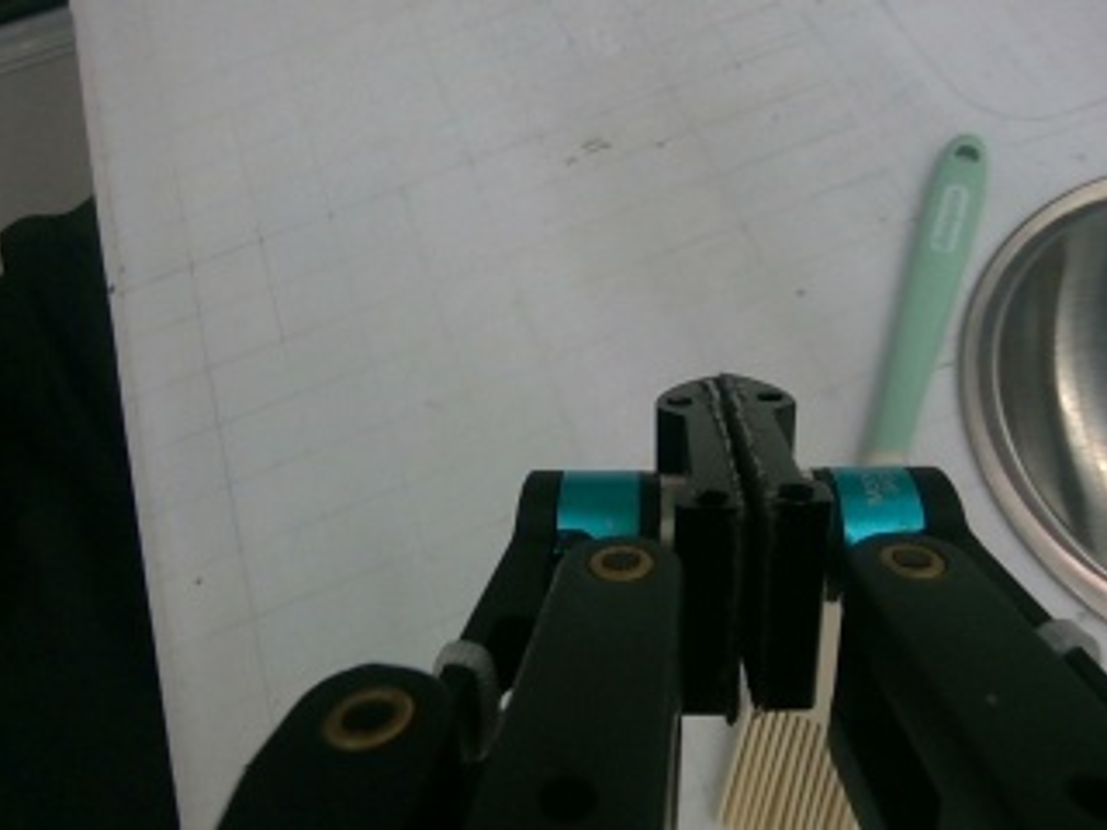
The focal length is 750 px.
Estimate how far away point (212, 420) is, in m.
0.22
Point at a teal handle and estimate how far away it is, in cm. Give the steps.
Position in the image: (959, 181)
Edges: (899, 295), (953, 309)
Span in pixels = √((953 - 899)² + (309 - 295)²) = 56 px
True span ≈ 1.5 cm
Distance = focal length · true span / span in pixels = 750 · 1.5 / 56 = 20.1 cm
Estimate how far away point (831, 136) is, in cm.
23.8
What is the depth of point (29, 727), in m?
0.29
